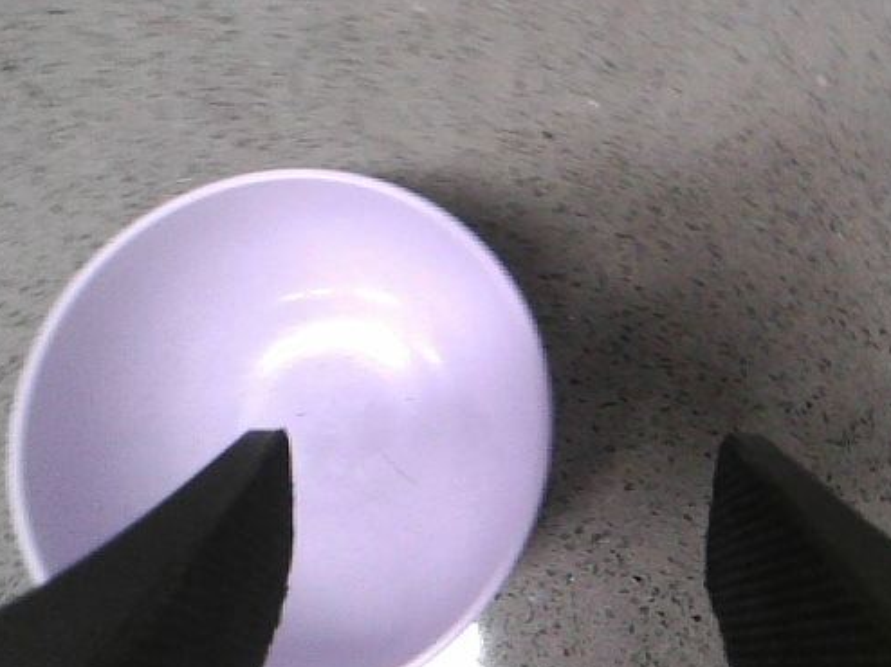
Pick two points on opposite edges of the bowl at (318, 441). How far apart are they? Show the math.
Physical span ≈ 13.1 cm
Opposite edges: (64, 292), (517, 557)
Span in pixels = √((517 - 64)² + (557 - 292)²) = 525 px
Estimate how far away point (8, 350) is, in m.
0.282
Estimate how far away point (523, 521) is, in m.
0.226
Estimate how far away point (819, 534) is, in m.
0.091
